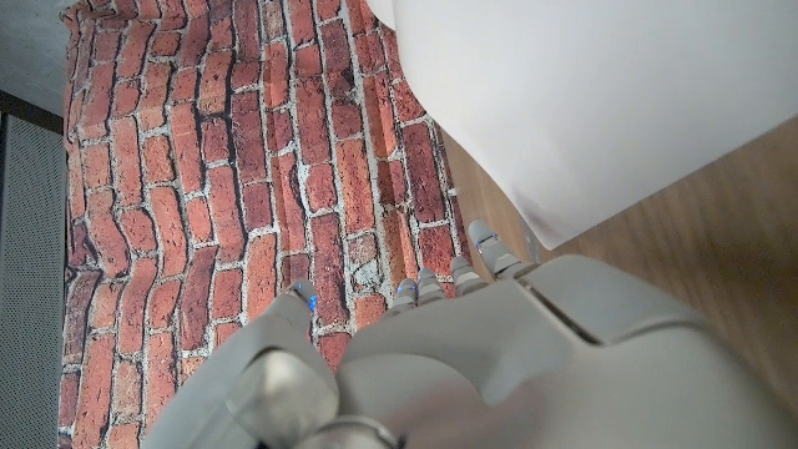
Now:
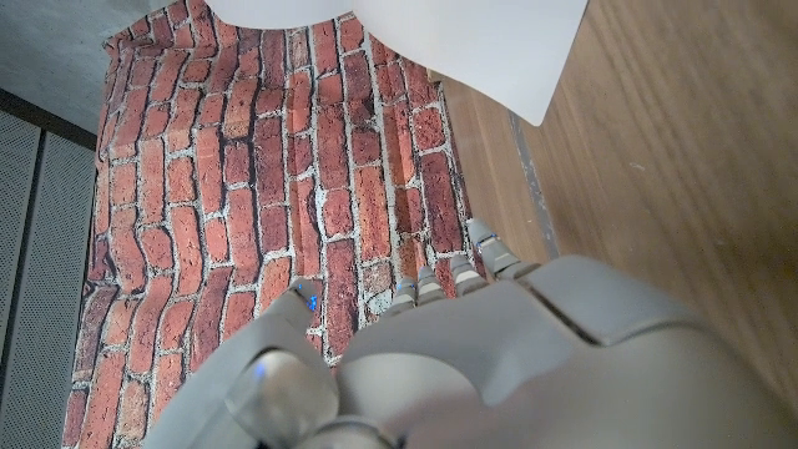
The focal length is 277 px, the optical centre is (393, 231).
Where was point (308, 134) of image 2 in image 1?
[287, 107]
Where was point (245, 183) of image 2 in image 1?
[224, 161]
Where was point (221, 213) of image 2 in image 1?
[202, 192]
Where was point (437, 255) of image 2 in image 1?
[420, 225]
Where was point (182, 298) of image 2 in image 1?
[168, 279]
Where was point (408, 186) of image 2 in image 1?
[390, 158]
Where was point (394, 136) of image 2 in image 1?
[375, 108]
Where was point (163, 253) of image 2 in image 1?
[146, 235]
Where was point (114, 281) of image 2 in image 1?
[96, 265]
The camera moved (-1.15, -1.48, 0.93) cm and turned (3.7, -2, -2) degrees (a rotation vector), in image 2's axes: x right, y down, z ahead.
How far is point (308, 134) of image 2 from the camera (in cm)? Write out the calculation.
Match in image 1: (287, 107)
Lens distortion: small, but non-square pixels can throw off triangulation
Estimated depth ≈ 59.6 cm
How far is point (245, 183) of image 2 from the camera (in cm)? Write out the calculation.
Match in image 1: (224, 161)
Lens distortion: small
Corrected for the turn = (224, 161) rotated by (-3.7, 2, 2) degrees = (241, 175)
Disparity in y = 175 − 183 = -8 px, too small to triangulate
Estimated depth ≈ 58.4 cm
